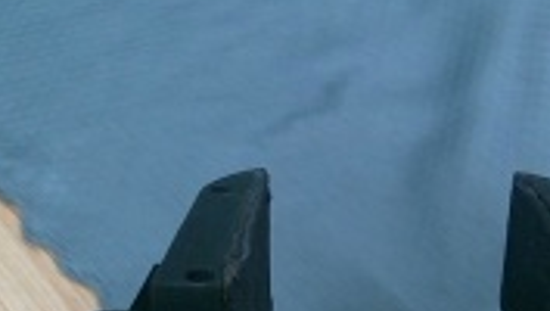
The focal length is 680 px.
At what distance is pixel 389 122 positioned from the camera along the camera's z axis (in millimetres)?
151

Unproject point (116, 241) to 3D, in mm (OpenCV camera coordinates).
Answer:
(-32, 18, 141)

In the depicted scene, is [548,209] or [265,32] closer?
[548,209]

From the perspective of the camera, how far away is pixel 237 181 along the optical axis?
0.323 feet

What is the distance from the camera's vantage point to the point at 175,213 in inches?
5.65

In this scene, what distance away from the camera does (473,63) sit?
158 mm

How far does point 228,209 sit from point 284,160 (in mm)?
60

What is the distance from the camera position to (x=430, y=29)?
16.6 centimetres

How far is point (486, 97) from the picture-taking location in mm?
152

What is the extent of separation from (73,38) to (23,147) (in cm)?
3.4

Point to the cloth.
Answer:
(408,32)

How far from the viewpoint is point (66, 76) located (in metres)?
0.170

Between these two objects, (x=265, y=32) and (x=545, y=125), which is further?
(x=265, y=32)

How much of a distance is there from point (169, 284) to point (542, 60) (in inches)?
4.65

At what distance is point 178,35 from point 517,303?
0.370ft

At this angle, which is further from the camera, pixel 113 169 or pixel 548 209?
pixel 113 169

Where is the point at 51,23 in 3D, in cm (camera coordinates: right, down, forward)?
(-5.7, -3.3, 18.1)

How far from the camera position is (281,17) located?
174 mm
